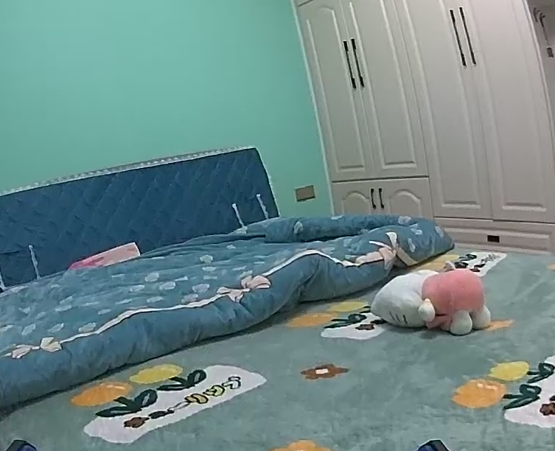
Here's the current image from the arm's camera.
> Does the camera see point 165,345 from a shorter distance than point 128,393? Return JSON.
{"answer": false}
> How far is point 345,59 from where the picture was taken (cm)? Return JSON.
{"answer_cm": 289}
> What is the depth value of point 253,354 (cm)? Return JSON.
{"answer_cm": 98}
